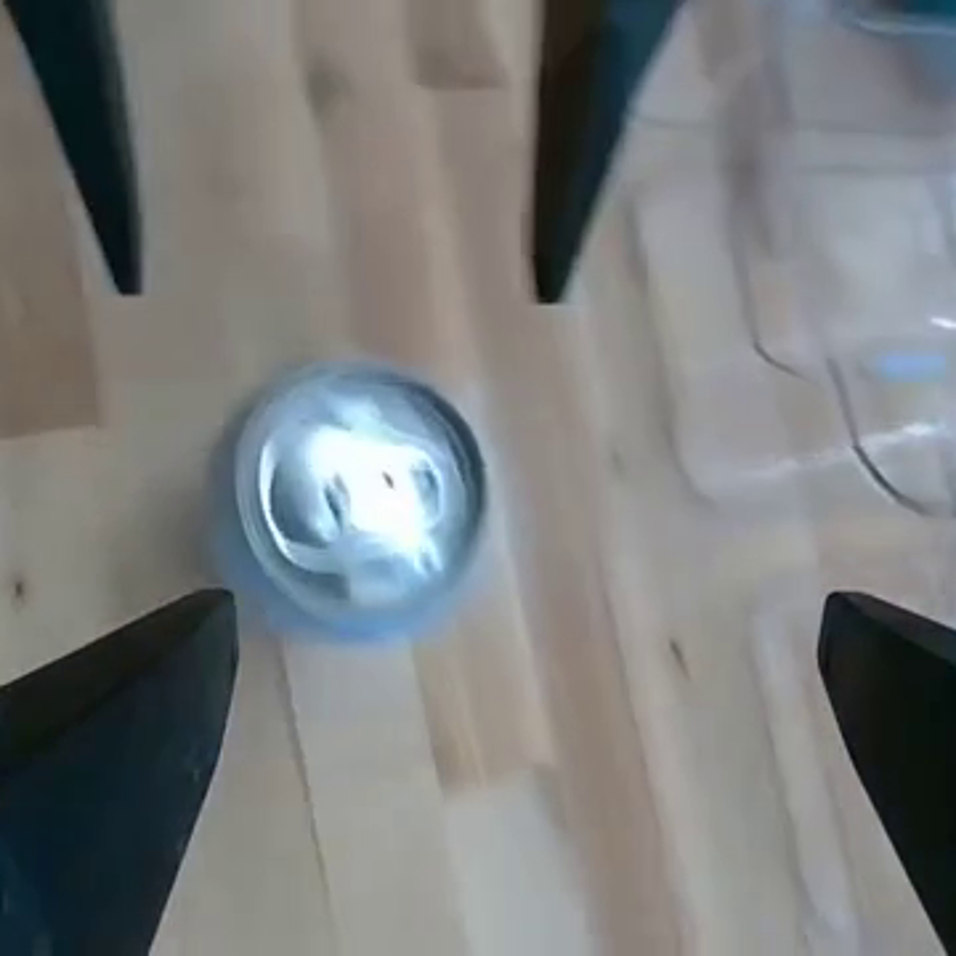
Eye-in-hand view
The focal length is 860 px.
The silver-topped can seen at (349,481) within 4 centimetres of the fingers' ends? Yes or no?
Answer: No
